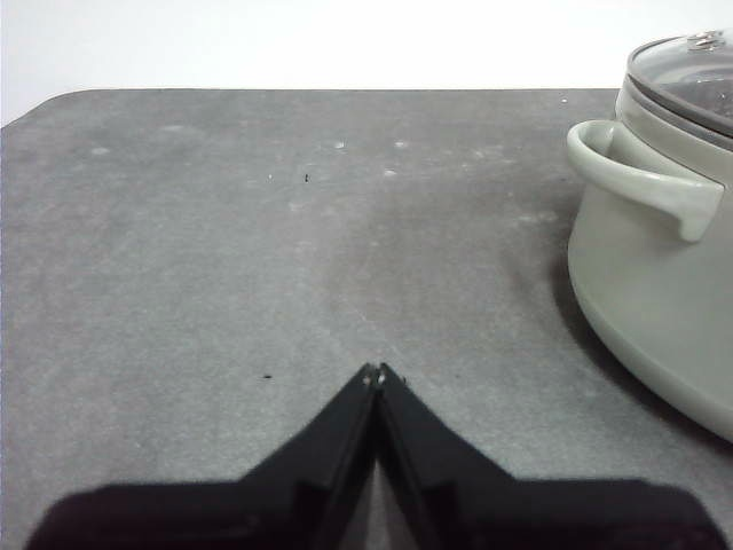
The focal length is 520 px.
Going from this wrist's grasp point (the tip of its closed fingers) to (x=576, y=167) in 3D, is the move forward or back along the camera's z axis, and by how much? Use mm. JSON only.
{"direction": "forward", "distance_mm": 82}

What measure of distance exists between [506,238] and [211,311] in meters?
0.219

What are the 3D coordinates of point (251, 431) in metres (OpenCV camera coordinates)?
(-0.059, 0.074, 0.247)

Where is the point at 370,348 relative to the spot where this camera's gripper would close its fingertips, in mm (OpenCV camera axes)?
(-3, 14, 160)

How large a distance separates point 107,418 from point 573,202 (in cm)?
37.9

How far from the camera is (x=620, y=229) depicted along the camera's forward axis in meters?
0.243

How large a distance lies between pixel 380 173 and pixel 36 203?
0.961 ft

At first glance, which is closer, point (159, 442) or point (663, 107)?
point (663, 107)

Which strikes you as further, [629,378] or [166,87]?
[166,87]

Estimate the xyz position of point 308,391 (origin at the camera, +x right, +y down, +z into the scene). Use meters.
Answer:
(-0.034, 0.059, 0.267)

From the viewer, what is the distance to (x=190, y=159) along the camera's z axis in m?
0.507

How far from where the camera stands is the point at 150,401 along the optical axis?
0.855 feet

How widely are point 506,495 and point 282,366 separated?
23.7 cm

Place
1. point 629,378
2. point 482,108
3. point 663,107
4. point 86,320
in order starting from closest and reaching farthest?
1. point 663,107
2. point 629,378
3. point 86,320
4. point 482,108

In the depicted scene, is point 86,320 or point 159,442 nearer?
point 159,442

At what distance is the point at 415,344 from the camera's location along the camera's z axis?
297mm

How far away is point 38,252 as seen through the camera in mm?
371

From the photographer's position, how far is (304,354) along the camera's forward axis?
0.947 feet

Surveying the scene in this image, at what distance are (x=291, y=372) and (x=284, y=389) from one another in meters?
0.012

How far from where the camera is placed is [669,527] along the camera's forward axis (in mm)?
52

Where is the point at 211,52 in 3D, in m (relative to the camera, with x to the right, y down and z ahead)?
(-0.213, -0.291, 0.680)

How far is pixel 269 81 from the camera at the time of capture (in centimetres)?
70.3

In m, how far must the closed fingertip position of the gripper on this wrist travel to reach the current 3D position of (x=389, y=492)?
0.032

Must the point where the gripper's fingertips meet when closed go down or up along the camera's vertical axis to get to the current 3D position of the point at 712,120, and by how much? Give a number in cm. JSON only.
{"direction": "up", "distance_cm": 8.4}

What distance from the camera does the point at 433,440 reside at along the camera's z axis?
0.091 m

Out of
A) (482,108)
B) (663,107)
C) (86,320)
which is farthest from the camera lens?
(482,108)

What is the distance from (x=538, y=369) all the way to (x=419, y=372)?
65 millimetres
